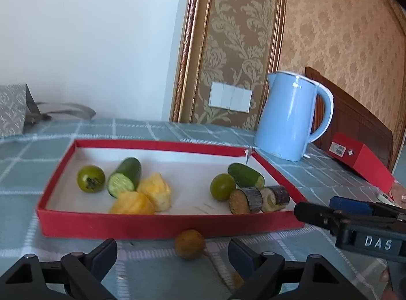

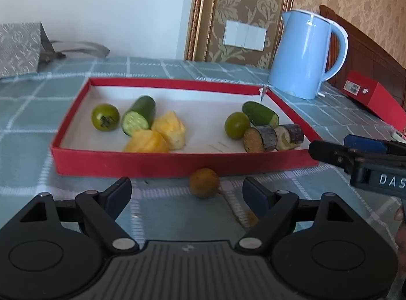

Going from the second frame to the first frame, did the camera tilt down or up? Up.
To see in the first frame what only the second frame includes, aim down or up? Down.
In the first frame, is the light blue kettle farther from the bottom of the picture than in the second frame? No.
